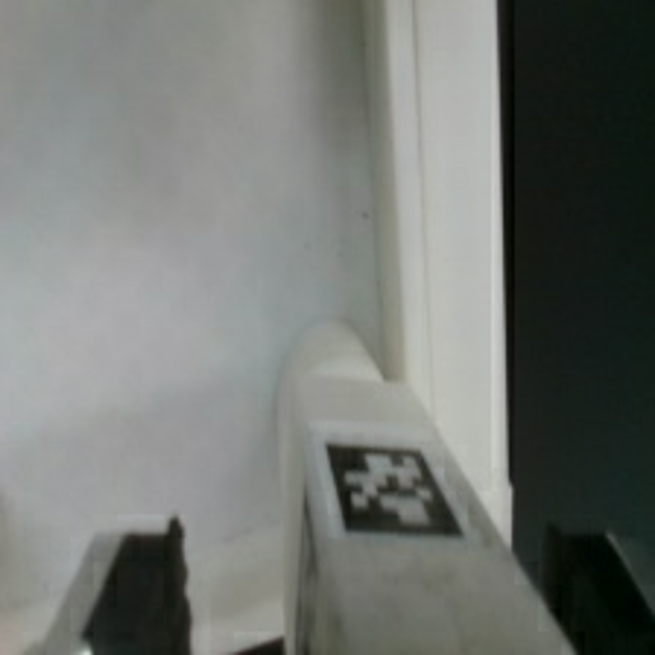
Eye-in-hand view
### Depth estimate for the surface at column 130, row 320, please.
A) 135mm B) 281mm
A) 135mm

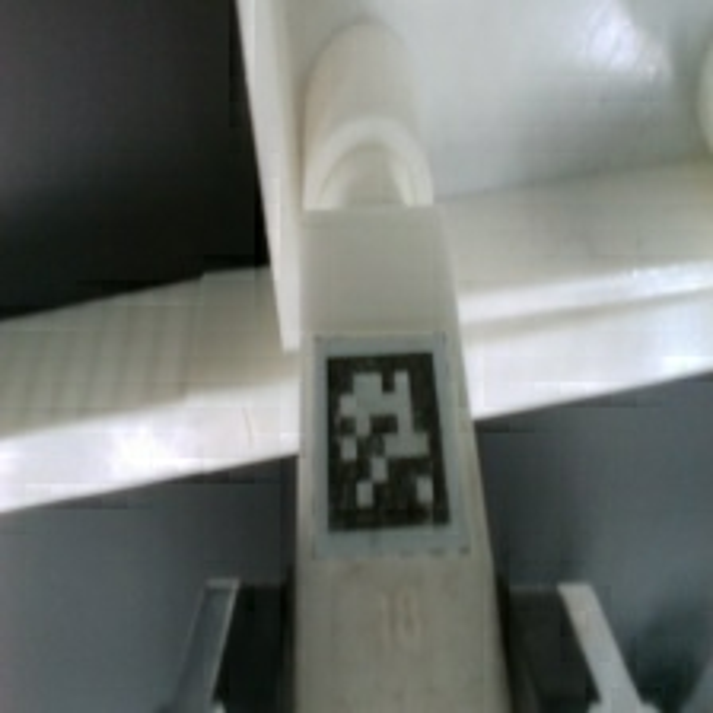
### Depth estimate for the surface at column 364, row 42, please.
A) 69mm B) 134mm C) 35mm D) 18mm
B) 134mm

